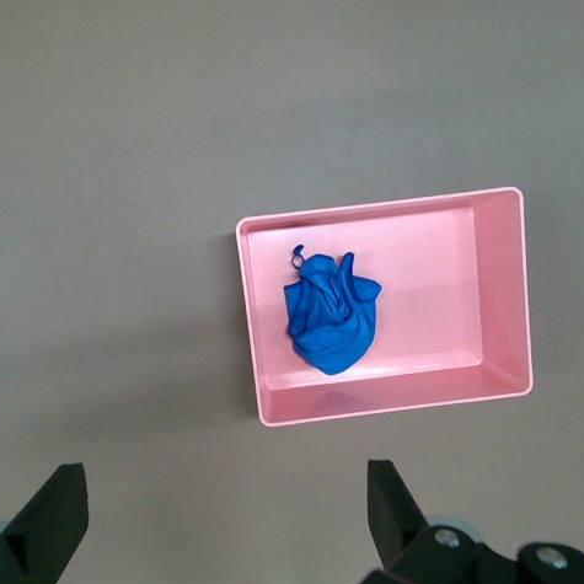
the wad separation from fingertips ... 0.45 m.
